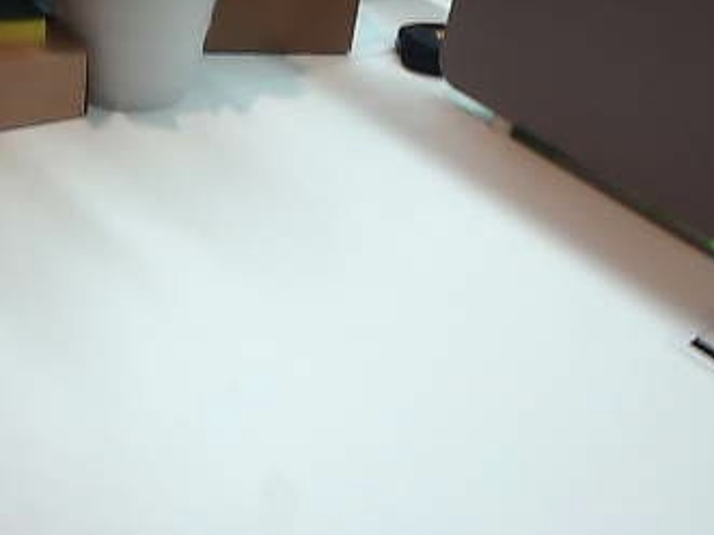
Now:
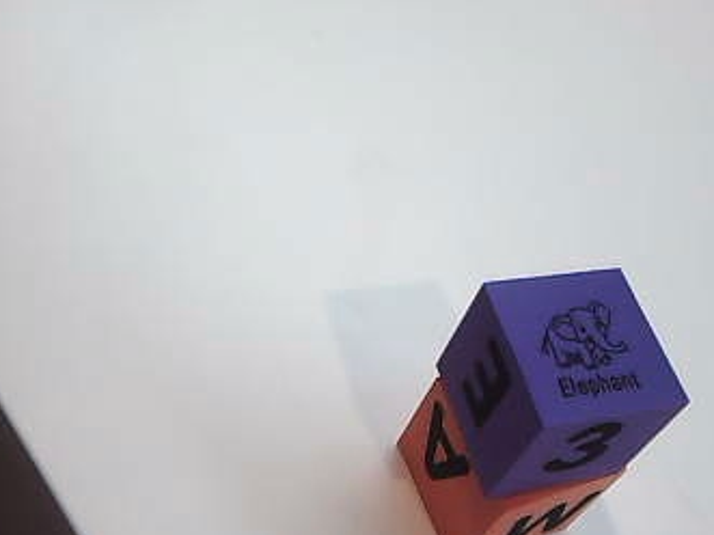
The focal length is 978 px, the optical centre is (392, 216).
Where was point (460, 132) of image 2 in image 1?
[350, 454]
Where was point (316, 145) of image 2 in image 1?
[231, 481]
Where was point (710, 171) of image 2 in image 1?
[561, 461]
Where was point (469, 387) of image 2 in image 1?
out of view
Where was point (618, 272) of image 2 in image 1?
out of view
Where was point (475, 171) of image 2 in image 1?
[363, 486]
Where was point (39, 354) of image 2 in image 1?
out of view
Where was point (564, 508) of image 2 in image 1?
out of view
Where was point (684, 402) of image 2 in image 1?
out of view
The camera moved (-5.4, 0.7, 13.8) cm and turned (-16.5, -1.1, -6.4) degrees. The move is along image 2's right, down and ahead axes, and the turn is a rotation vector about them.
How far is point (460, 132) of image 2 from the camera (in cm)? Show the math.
In image 1: (350, 454)
Lens distortion: small
Without the rotation = (350, 454) rotated by (16.5, 1.1, 6.4) degrees = (360, 163)
Parallax in x = 360 - 460 = -100 px
Pixels from centre = 360 - 392 = -32 px
Depth = (focal length × move right - pixels from centre × move ahead) / parallax = (978 × (-5.4) - (-32) × 13.8) / (-100) = (-5281.2 - (-441.6)) / (-100) = -4839.6 / (-100) = 48.4 cm
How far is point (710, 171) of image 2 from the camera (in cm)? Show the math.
In image 1: (561, 461)
Lens distortion: small
Without the rotation = (561, 461) rotated by (16.5, 1.1, 6.4) degrees = (563, 193)
Parallax in x = 563 - 710 = -147 px
Pixels from centre = 563 - 392 = 171 px
Depth = (focal length × move right - pixels from centre × move ahead) / parallax = (978 × (-5.4) - 171 × 13.8) / (-147) = (-5281.2 - 2359.8) / (-147) = -7641 / (-147) = 52.0 cm
